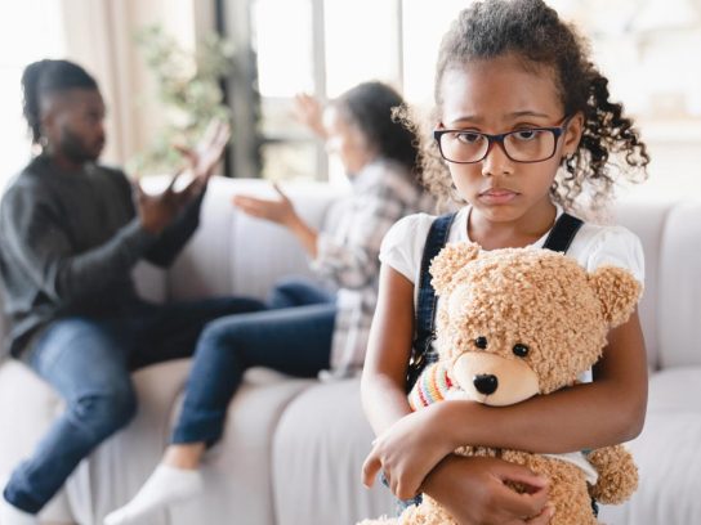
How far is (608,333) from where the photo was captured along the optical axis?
897 millimetres

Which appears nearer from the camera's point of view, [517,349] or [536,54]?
[517,349]

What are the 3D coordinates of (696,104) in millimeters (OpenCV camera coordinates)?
(1537, -701, 3718)

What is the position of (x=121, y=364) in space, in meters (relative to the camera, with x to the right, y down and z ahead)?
(-0.56, 0.25, 2.07)

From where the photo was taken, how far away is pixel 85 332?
6.92ft

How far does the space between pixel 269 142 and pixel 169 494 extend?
289 cm

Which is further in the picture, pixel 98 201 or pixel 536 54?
pixel 98 201

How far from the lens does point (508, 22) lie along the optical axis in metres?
0.95

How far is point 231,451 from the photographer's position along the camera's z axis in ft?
6.30

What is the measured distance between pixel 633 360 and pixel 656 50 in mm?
3252

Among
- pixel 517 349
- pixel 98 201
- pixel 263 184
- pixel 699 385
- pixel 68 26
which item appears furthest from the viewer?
pixel 68 26

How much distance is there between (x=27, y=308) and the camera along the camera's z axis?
218cm

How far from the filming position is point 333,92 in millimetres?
4344

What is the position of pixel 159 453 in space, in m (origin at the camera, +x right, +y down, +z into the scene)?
(-0.46, 0.46, 2.03)

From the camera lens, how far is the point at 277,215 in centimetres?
208

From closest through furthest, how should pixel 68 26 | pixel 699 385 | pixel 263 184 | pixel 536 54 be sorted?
pixel 536 54, pixel 699 385, pixel 263 184, pixel 68 26

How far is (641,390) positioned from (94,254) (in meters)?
1.55

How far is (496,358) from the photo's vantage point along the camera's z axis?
0.79 metres

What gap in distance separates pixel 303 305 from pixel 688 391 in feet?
3.37

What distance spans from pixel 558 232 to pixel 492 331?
263mm

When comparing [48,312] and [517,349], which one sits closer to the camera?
[517,349]

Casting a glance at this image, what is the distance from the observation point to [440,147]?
979 mm

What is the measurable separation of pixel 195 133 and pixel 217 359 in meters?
2.43
